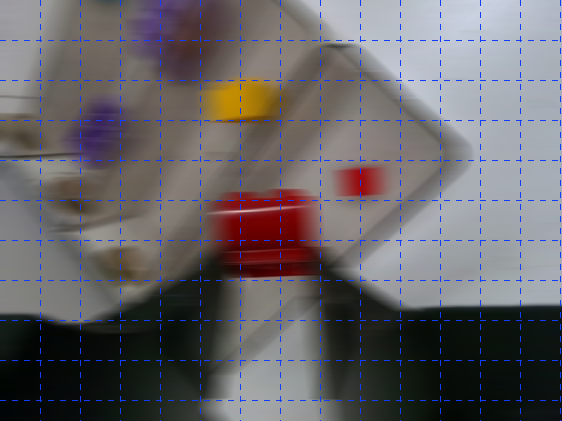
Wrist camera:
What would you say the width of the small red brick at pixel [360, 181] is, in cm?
Approx. 2.0 cm
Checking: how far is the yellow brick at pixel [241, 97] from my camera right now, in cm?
Approx. 20.3 cm
